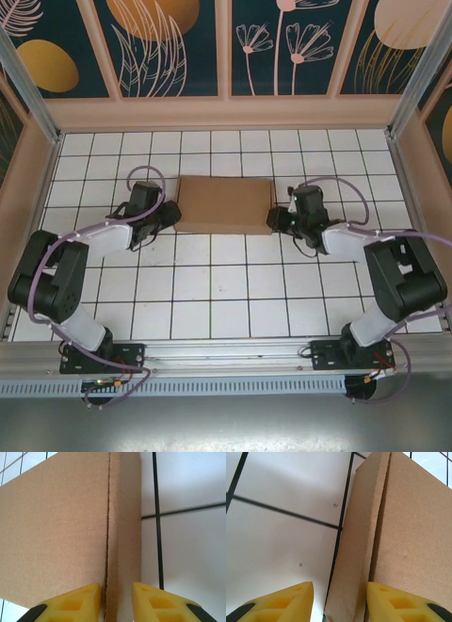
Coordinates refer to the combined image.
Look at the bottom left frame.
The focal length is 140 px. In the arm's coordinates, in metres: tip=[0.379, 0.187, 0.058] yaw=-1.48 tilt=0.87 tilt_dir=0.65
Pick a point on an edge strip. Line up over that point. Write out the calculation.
Edge strip: pixel (123, 523)
Where the gripper would land: (115, 590)
Gap right in the image ≈ 0.004 m
Gap up in the image ≈ 0.048 m
Image right, in the arm's axes = (cos(yaw), sin(yaw)) = (cos(-1.48), sin(-1.48)) = (0.091, -0.996)
Image up, in the arm's axes = (-sin(yaw), cos(yaw)) = (0.996, 0.091)
Move = gap right · image right + gap up · image up = 0.004 · (0.091, -0.996) + 0.048 · (0.996, 0.091) = (0.048, 0.000) m
New position = tip + move = (0.379, 0.187) + (0.048, 0.000) = (0.427, 0.187) m
Length of the move = √(0.048² + 0.000²) = 0.048 m
Lined up already (within 0.02 m)? 0.048 ≥ 0.02, so no
